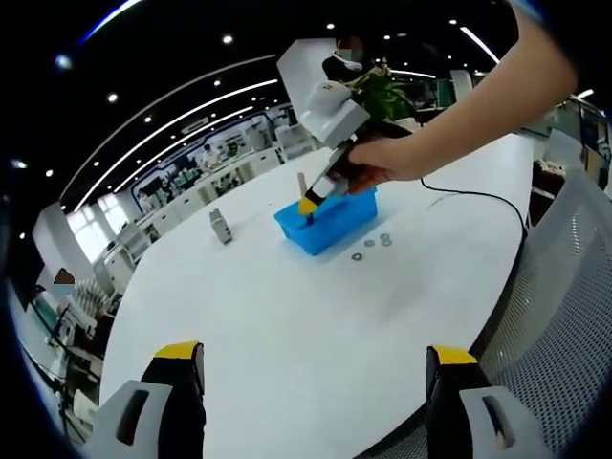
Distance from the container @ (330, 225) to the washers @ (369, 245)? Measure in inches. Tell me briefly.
The washers @ (369, 245) and the container @ (330, 225) are 2.7 in apart.
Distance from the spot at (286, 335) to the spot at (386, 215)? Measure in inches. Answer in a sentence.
The spot at (386, 215) and the spot at (286, 335) are 10.5 in apart.
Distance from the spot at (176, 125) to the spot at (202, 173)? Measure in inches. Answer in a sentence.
The spot at (202, 173) and the spot at (176, 125) are 61.9 in apart.
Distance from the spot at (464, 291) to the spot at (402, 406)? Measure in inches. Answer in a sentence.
The spot at (402, 406) and the spot at (464, 291) are 5.7 in apart.
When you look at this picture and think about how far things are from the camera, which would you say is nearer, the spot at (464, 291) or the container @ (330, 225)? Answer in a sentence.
From the camera's viewpoint, the closer of the spot at (464, 291) and the container @ (330, 225) is the spot at (464, 291).
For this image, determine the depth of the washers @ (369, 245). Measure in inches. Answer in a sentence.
The camera sees the washers @ (369, 245) at a depth of 12.0 in.
